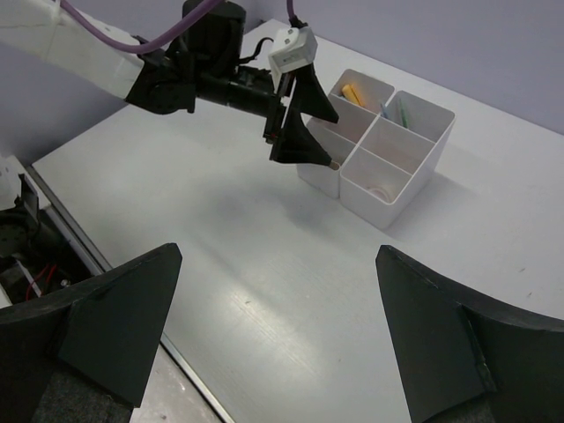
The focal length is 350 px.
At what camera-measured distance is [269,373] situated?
1.416ft

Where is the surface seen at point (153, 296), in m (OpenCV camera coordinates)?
(-0.049, 0.031, 0.123)

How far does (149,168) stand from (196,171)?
0.313 feet

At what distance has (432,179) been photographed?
578 mm

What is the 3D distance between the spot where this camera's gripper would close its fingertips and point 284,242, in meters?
0.388

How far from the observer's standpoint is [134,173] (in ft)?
2.148

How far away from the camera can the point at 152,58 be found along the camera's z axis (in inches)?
15.00

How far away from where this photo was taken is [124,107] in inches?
30.54

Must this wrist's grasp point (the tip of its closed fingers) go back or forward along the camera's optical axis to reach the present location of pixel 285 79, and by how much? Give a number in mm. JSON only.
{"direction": "forward", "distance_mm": 256}

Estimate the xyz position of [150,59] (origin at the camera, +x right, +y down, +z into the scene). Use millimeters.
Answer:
(-153, -165, 377)

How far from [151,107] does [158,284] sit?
13.29 inches

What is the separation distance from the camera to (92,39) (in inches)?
13.30

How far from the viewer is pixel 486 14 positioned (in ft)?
1.888

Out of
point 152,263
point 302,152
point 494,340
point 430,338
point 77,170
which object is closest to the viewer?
point 494,340

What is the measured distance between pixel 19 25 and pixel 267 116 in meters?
0.256

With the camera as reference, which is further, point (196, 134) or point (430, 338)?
point (196, 134)

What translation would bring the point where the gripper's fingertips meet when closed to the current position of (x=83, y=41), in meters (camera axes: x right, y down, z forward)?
(-0.198, -0.184, 0.188)

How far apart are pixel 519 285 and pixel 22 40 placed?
24.90 inches

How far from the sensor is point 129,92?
384 millimetres

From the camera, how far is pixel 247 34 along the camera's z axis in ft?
2.979

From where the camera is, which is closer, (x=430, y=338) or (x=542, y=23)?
(x=430, y=338)

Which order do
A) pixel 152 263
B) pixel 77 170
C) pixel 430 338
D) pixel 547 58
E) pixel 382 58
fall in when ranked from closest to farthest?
pixel 430 338 < pixel 152 263 < pixel 547 58 < pixel 77 170 < pixel 382 58

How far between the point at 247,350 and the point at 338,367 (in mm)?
119

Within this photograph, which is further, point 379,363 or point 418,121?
point 418,121

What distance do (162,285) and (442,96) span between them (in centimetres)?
71.6

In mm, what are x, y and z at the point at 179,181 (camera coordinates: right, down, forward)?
(-201, -51, 631)

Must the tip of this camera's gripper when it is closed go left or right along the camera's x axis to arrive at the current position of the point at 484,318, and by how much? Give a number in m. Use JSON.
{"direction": "right", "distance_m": 0.047}
